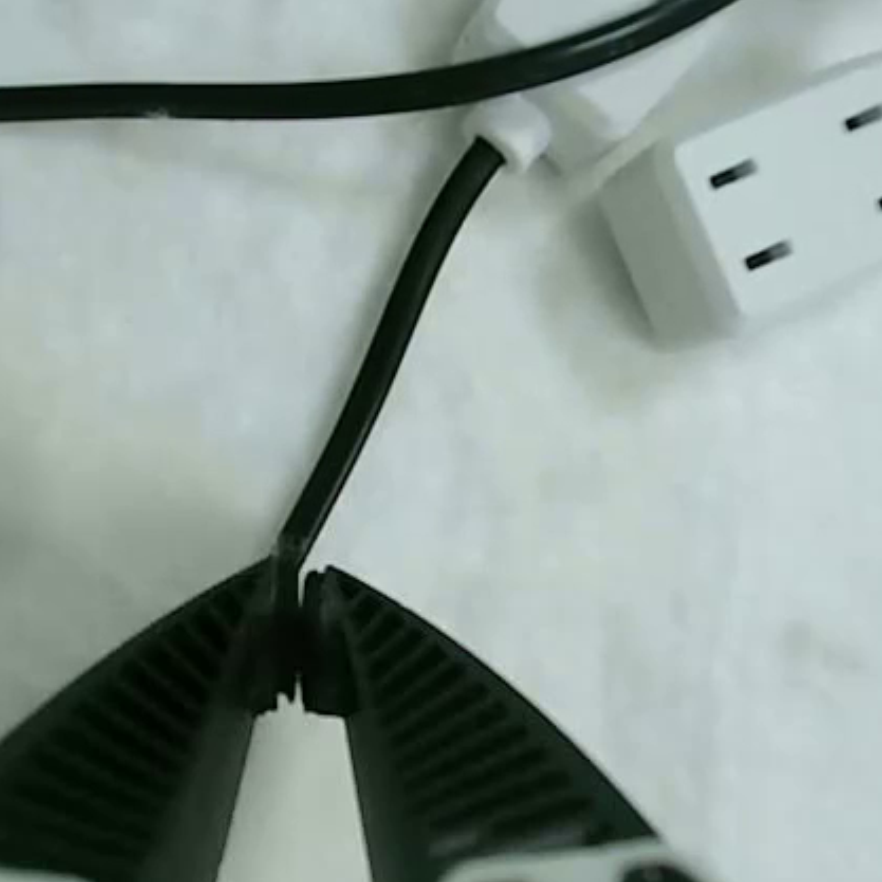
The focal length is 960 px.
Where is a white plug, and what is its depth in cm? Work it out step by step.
Location: (743, 218)
Edge pixels: (770, 104), (846, 283)
Size in pixels = sqrt((846 - 770)^2 + (283 - 104)^2) = 194 px
Physical size: about 2.6 cm
Depth = focal length * physical size / size in pixels = 960 * 2.6 / 194 = 12.9 cm
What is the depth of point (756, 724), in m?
0.143
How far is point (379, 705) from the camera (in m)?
0.101
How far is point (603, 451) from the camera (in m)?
0.144
